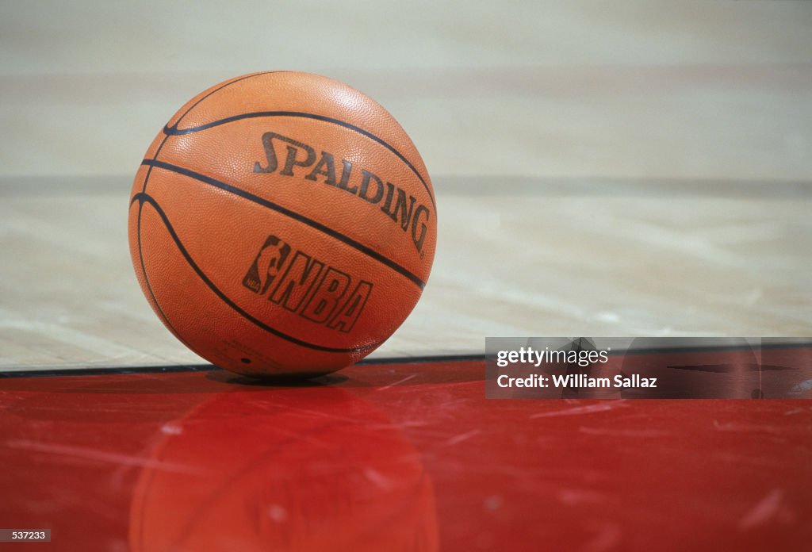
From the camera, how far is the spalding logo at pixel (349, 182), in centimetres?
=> 90.6 cm.
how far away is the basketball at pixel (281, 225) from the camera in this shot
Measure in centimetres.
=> Looks like 88.8 cm.
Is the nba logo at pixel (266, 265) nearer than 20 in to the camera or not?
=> no
